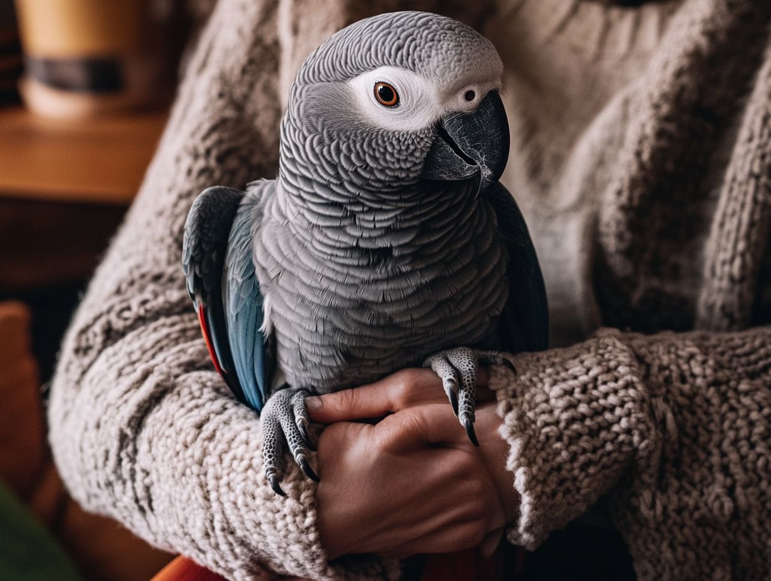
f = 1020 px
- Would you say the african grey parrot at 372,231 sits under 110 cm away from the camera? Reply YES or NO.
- YES
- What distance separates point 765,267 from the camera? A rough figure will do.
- 68 cm
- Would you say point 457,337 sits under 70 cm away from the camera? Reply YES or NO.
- YES
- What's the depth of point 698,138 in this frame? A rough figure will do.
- 68 cm
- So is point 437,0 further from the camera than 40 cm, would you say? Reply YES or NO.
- YES
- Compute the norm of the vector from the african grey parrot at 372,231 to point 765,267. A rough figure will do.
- 29 cm
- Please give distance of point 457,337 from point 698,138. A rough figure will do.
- 23 cm
